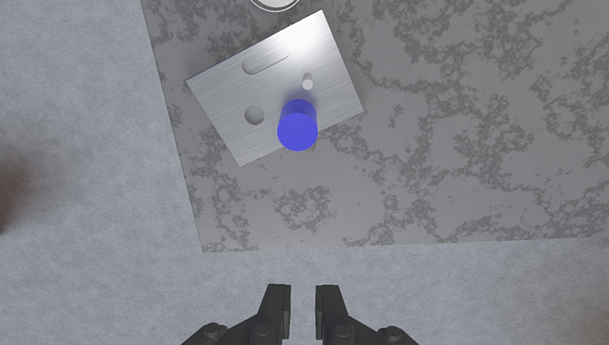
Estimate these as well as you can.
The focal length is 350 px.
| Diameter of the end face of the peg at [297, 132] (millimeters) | 49 |
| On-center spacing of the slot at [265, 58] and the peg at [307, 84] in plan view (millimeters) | 58 |
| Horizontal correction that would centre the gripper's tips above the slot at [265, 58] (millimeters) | 57 |
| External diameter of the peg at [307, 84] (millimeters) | 12 |
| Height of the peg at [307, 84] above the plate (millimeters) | 36 |
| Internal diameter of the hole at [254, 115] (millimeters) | 27 |
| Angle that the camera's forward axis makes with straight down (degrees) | 28 |
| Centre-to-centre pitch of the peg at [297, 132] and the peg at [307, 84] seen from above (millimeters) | 54 |
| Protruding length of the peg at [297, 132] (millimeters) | 59 |
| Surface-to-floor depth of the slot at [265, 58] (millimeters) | 8 |
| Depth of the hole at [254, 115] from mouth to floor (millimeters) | 10 |
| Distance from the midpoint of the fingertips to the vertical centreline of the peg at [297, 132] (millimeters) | 54 |
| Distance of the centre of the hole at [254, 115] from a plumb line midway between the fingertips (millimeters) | 88 |
